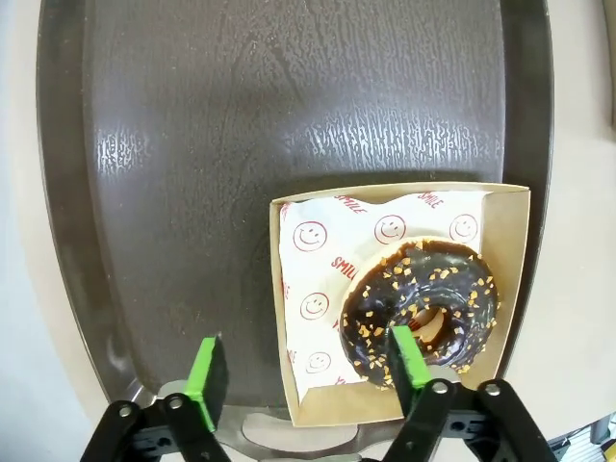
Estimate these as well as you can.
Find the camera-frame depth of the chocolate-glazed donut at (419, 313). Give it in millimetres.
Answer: 175 mm
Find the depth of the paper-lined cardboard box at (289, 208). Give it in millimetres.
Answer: 158 mm
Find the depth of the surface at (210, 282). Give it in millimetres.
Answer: 204 mm
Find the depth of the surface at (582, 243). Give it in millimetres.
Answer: 199 mm
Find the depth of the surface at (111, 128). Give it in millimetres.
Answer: 174 mm
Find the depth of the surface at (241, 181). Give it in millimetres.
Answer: 185 mm
